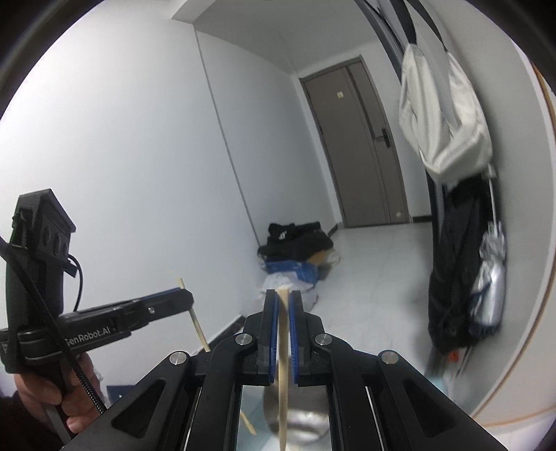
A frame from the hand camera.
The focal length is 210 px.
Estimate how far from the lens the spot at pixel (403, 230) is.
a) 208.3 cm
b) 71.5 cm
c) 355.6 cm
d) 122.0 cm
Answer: a) 208.3 cm
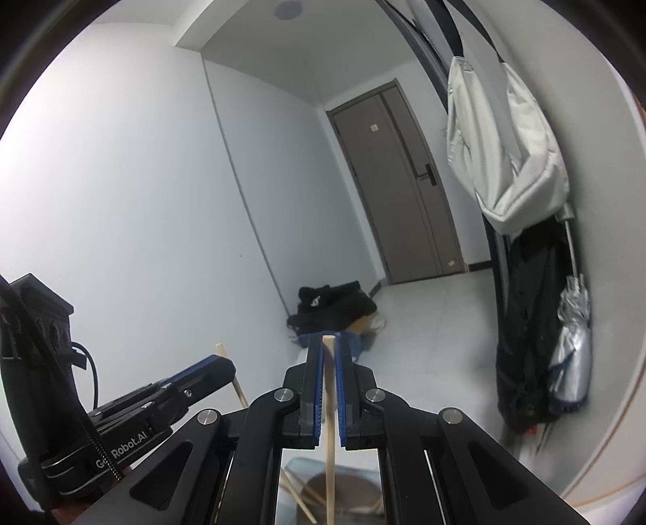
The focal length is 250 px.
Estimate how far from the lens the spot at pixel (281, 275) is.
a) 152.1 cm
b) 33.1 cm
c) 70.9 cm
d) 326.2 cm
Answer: a) 152.1 cm
